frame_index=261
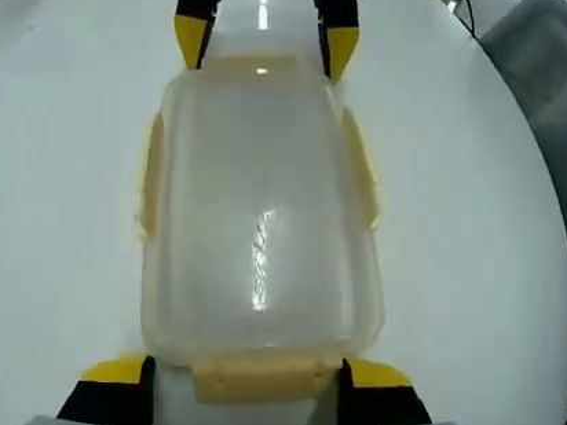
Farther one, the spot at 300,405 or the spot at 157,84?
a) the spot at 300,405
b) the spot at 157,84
b
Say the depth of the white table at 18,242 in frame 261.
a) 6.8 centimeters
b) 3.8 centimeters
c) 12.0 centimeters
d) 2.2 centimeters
c
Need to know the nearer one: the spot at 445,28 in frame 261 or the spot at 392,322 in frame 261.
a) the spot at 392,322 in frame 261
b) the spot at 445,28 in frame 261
a
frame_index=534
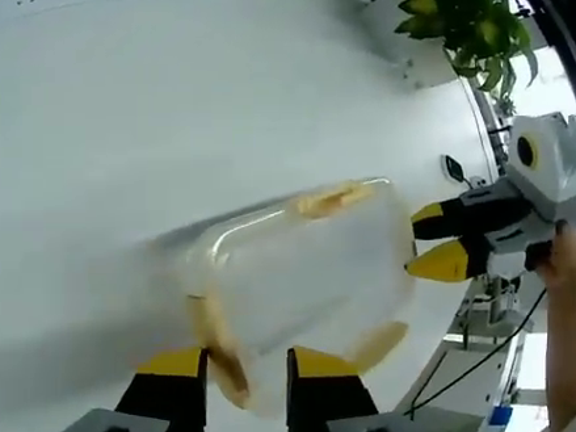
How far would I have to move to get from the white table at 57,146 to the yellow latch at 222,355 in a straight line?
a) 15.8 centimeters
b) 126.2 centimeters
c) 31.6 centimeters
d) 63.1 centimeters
a
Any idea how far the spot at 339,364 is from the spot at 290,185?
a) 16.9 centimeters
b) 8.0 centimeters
a
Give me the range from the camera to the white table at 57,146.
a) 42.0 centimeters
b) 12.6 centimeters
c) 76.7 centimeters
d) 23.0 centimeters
b
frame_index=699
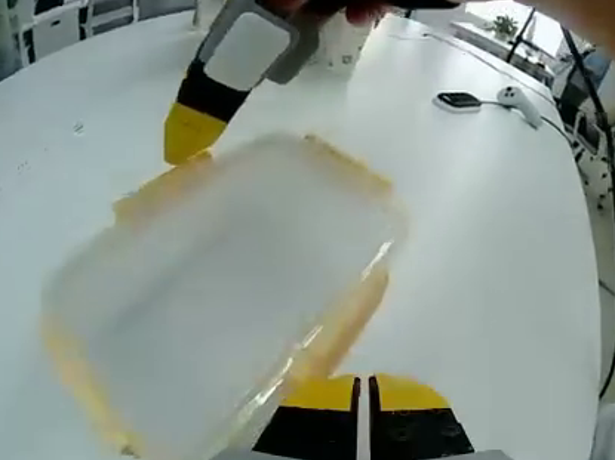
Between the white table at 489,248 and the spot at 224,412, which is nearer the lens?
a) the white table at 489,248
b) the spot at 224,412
b
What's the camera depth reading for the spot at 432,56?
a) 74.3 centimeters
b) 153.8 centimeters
a
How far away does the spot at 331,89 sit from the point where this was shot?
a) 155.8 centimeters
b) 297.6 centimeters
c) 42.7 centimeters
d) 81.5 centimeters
c
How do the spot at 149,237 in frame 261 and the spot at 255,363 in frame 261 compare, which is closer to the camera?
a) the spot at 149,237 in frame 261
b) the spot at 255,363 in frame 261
b
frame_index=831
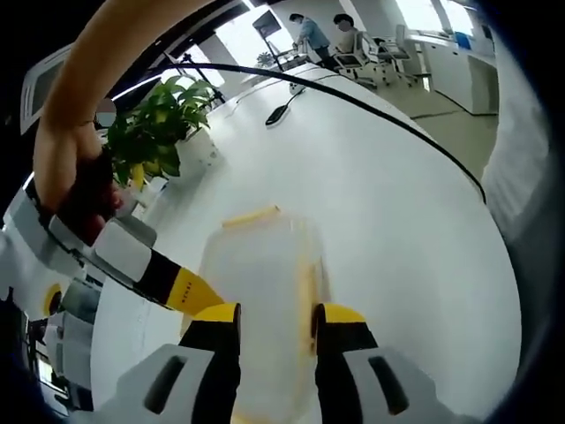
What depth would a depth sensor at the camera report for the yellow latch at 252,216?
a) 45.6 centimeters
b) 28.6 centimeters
b
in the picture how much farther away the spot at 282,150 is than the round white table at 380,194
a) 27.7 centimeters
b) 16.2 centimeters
b
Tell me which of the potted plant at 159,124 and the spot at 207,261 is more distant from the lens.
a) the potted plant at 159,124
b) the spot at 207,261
a
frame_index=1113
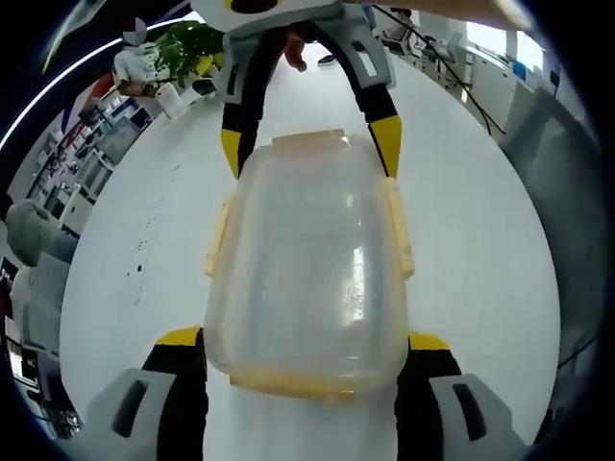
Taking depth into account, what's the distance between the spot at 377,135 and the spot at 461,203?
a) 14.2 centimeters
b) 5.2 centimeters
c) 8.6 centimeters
a
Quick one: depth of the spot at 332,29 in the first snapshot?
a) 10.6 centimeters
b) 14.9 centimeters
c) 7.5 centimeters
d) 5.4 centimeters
b
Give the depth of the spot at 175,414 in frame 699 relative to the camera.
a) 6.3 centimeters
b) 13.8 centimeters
b
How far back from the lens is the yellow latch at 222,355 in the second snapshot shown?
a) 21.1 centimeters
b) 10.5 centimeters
b
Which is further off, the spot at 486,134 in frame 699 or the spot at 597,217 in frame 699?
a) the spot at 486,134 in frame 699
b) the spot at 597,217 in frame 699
b
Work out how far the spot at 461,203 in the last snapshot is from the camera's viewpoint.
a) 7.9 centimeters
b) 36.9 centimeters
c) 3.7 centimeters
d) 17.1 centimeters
d
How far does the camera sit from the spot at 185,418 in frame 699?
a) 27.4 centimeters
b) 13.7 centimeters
b
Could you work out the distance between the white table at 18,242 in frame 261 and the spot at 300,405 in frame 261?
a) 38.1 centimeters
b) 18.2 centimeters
b
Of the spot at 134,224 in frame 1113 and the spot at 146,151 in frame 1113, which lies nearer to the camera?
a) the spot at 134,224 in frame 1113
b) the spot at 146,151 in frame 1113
a
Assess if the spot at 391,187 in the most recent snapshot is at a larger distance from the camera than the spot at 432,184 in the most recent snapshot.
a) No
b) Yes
a
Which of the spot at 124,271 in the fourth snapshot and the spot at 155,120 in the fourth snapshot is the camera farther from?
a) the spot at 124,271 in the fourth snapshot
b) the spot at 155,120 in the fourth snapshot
b
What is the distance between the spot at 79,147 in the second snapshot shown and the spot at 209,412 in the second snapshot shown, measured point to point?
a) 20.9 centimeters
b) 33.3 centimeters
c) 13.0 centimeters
a
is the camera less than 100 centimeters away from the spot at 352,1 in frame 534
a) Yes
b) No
a
